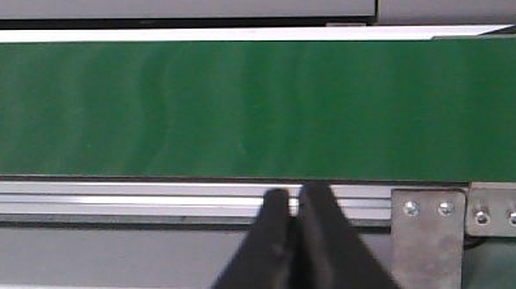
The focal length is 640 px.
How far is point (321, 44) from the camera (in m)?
0.430
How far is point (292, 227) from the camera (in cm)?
9.7
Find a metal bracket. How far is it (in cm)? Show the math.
Position in the image: (428, 216)
Opposite edges: (392, 245), (463, 245)
Span in the image = 463 - 392 = 71 px
Actual span: about 3.3 cm
Depth = focal length * actual span / span in the image = 640 * 3.3 / 71 = 29.7 cm
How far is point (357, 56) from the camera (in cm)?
41.3
